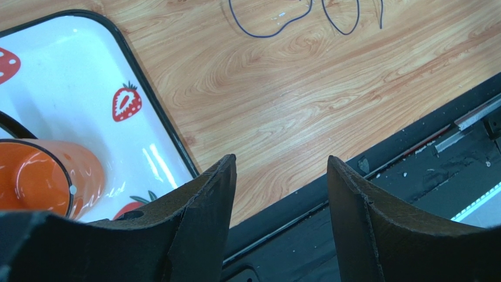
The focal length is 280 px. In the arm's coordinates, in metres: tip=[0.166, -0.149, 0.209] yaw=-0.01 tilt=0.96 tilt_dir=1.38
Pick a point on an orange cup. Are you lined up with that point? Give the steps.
Orange cup: at (45, 180)
Spot straight below the gripper: (239, 152)
Error right in the image ≈ -0.196 m
Error up in the image ≈ -0.030 m
Image right, in the arm's axes = (cos(yaw), sin(yaw)) = (cos(-0.01), sin(-0.01)) = (1.000, -0.010)
Image up, in the arm's axes = (-sin(yaw), cos(yaw)) = (0.010, 1.000)
Move = error right × image right + error up × image up = -0.196 × (1.000, -0.010) + (-0.030) × (0.010, 1.000) = (-0.196, -0.028) m
Goal = tip + move = (0.166, -0.149) + (-0.196, -0.028) = (-0.030, -0.177) m
Length of the move = √((-0.196)² + (-0.028)²) = 0.198 m
Lined up (within 0.02 m)? 0.198 ≥ 0.02, so no
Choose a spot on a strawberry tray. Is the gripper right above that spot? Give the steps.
Strawberry tray: at (78, 78)
Spot straight below the gripper: (239, 152)
Error right in the image ≈ -0.175 m
Error up in the image ≈ 0.076 m
Image right, in the arm's axes = (cos(yaw), sin(yaw)) = (cos(-0.01), sin(-0.01)) = (1.000, -0.010)
Image up, in the arm's axes = (-sin(yaw), cos(yaw)) = (0.010, 1.000)
Move = error right × image right + error up × image up = -0.175 × (1.000, -0.010) + 0.076 × (0.010, 1.000) = (-0.174, 0.078) m
Goal = tip + move = (0.166, -0.149) + (-0.174, 0.078) = (-0.008, -0.071) m
Length of the move = √((-0.174)² + 0.078²) = 0.191 m
Lined up (within 0.02 m)? 0.191 ≥ 0.02, so no
